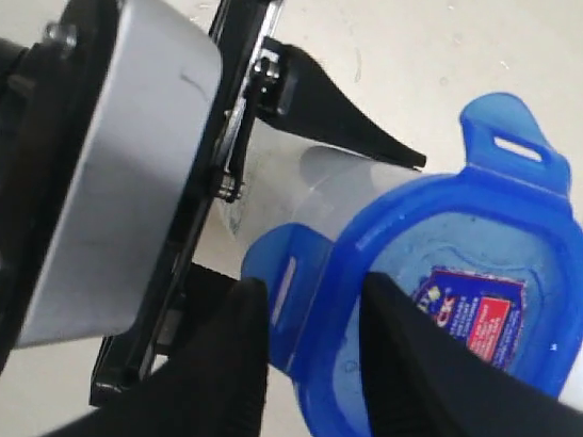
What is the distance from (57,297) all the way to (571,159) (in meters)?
0.273

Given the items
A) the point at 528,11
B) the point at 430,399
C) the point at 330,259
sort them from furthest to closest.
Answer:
the point at 528,11, the point at 330,259, the point at 430,399

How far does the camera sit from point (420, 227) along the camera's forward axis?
4.58 inches

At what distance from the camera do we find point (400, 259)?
118 millimetres

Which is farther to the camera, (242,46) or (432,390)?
(242,46)

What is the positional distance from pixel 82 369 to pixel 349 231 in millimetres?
247

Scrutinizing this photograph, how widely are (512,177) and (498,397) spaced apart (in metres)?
0.065

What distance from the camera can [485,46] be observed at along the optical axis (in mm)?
280

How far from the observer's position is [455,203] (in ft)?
0.378

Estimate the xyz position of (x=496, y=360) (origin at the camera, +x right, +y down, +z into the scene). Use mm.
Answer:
(50, 34, 130)

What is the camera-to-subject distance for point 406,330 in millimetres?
89

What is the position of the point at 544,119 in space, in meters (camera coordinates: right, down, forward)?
(0.136, -0.053, 0.283)

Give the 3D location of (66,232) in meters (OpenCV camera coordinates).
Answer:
(-0.040, 0.003, 0.095)

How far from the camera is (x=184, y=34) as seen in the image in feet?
0.319

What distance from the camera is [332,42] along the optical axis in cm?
28.2

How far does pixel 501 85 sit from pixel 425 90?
40mm

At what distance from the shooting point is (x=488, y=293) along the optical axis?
0.126 m

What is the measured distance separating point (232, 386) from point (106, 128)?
0.049 m

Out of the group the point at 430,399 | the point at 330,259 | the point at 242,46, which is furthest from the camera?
the point at 242,46

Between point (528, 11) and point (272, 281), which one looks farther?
point (528, 11)

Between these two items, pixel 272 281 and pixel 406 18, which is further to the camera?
pixel 406 18

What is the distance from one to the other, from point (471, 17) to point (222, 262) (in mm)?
190

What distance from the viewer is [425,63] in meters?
0.282
